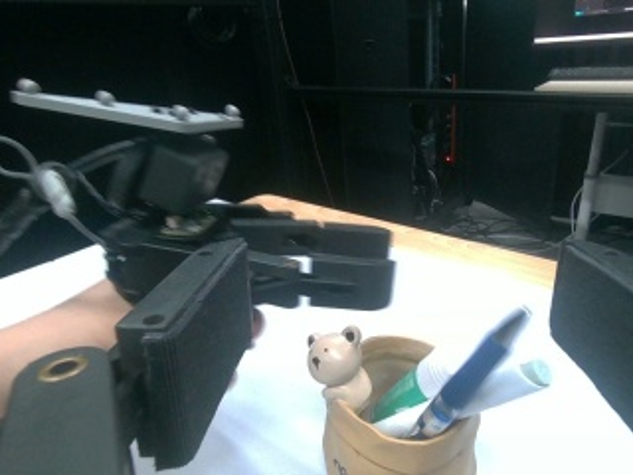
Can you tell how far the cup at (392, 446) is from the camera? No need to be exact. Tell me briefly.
In this image, the depth of the cup at (392, 446) is roughly 18cm.
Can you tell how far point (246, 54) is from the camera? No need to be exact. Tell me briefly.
In this image, the depth of point (246, 54) is roughly 144cm.
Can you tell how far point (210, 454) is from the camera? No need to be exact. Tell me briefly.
In this image, the depth of point (210, 454) is roughly 28cm.
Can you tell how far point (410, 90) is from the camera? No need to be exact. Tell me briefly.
In this image, the depth of point (410, 90) is roughly 120cm.
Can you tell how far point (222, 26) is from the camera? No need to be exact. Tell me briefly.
In this image, the depth of point (222, 26) is roughly 135cm.
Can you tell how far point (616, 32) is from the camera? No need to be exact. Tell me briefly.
In this image, the depth of point (616, 32) is roughly 126cm.
